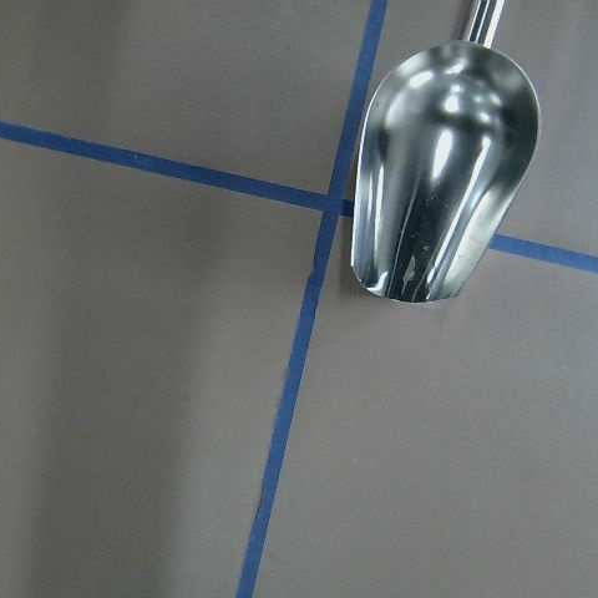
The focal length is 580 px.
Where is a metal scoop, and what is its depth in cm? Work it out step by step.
Location: (451, 123)
Edge pixels: (364, 129), (525, 169)
Span in the image = √((525 - 364)² + (169 - 129)²) = 166 px
Actual span ≈ 9.1 cm
Depth = focal length · actual span / span in the image = 580 · 9.1 / 166 = 31.8 cm
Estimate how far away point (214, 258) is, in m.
0.355
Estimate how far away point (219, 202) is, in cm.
35.4
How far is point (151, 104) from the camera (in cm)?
35.2
